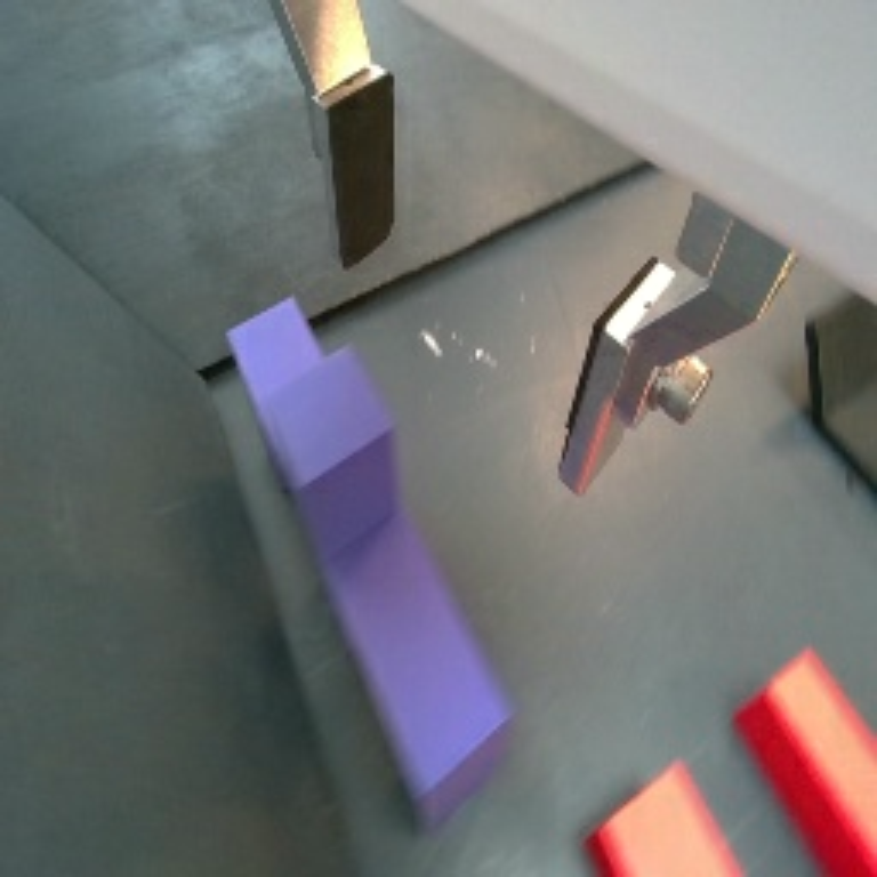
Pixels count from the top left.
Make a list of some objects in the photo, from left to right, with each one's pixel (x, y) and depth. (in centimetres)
1. purple block: [275, 347], 21.7 cm
2. purple block: [330, 426], 15.8 cm
3. purple block: [443, 710], 15.4 cm
4. red block: [666, 830], 17.2 cm
5. red block: [810, 741], 18.4 cm

